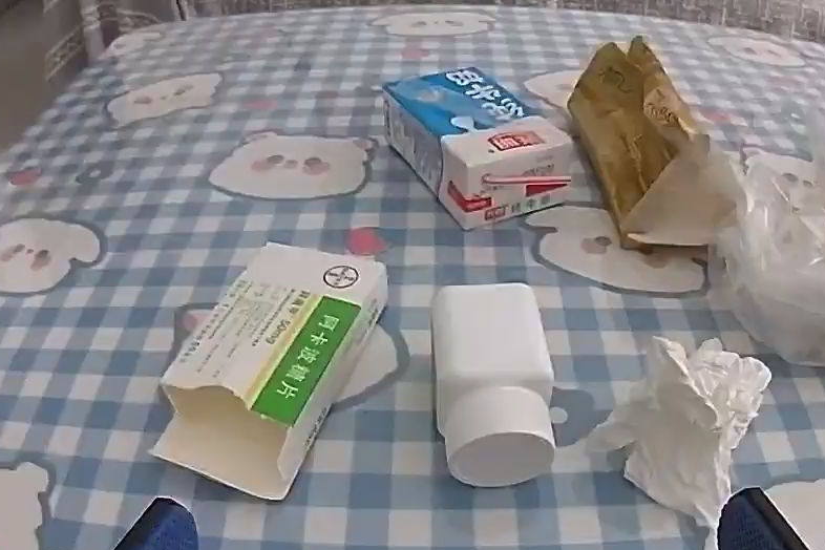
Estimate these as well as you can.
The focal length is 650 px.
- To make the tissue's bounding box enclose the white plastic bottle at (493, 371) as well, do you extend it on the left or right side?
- Left
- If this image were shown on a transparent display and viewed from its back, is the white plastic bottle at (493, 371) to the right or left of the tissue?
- Right
